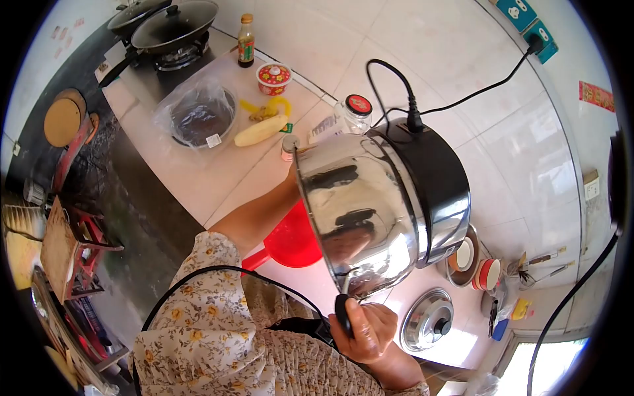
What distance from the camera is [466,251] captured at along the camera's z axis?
617mm

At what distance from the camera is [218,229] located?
285 millimetres

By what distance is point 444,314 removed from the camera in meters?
0.542

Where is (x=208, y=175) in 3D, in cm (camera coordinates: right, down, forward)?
(-29.8, -2.7, 52.5)

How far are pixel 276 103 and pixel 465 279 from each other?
100.6 cm

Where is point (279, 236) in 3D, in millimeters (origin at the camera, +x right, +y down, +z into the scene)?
(-86, 132, 510)

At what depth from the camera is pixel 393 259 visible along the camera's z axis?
0.254 metres

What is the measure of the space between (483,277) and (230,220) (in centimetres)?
91.6

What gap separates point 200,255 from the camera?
23.2 cm

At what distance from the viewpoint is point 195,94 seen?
426 mm

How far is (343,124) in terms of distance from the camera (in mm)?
561

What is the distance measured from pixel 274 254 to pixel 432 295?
2.054ft

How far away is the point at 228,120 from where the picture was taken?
50.2 centimetres

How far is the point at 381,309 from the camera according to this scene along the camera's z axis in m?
0.208

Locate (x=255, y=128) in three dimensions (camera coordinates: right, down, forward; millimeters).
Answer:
(-168, -163, 564)
